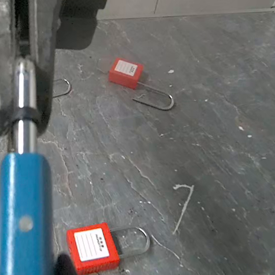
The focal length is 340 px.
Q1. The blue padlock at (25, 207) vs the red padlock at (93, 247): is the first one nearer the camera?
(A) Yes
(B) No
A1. (A) Yes

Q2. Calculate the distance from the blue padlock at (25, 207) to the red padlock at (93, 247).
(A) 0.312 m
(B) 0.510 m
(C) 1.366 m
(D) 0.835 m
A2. (A) 0.312 m

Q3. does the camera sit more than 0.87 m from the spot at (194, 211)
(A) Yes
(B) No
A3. (B) No

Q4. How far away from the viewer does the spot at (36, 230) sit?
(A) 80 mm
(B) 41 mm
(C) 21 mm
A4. (A) 80 mm

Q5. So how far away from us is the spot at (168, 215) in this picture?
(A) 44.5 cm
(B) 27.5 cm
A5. (A) 44.5 cm

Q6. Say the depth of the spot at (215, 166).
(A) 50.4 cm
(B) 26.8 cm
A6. (A) 50.4 cm

